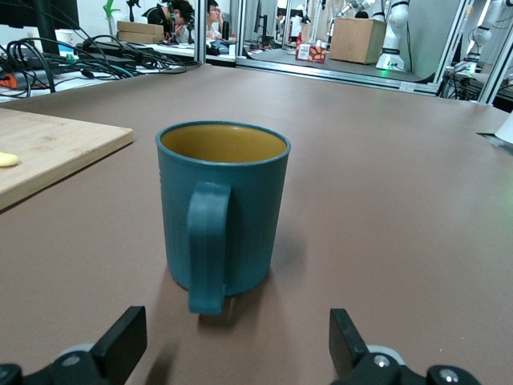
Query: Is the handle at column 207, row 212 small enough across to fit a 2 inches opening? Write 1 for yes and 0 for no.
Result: 1
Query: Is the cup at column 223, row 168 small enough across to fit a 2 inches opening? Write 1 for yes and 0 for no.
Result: 0
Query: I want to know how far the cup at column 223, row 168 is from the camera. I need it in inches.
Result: The z-distance from the camera to the cup at column 223, row 168 is 6.2 inches.
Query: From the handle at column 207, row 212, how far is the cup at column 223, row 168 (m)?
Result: Measured in 3D, the distance from the handle at column 207, row 212 to the cup at column 223, row 168 is 0.026 metres.
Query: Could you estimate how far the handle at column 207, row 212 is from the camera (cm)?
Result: From where the picture was taken, the handle at column 207, row 212 is about 14.4 centimetres away.
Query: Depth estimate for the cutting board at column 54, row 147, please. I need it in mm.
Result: The cutting board at column 54, row 147 sits 348 millimetres from the camera.
